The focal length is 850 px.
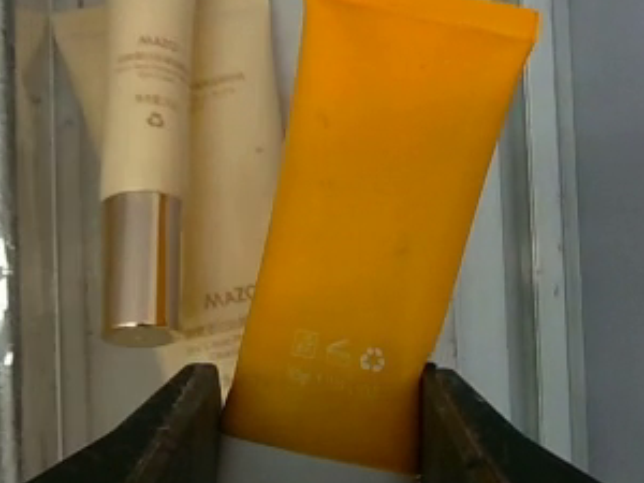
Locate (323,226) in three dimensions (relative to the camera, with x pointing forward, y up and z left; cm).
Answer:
(13.3, 0.2, 0.0)

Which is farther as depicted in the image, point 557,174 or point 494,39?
point 557,174

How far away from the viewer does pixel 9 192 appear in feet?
0.507

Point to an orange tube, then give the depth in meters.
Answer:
[378, 224], 0.132 meters

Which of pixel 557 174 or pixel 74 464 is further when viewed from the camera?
pixel 557 174

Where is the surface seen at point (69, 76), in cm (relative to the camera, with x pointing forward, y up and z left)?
(20.9, 4.1, 6.2)

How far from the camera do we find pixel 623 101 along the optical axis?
0.252 meters

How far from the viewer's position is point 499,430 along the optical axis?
0.351ft

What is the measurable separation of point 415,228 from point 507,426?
3.6cm

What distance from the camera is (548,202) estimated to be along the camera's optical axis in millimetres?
258

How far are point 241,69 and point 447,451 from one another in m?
0.127

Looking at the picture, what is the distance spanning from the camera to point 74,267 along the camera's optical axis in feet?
0.692

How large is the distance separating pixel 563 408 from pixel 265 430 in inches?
5.87

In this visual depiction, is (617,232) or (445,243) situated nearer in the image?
(445,243)

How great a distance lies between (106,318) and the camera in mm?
175

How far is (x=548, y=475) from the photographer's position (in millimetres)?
92

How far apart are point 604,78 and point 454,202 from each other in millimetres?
150

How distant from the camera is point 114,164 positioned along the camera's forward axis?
0.183m
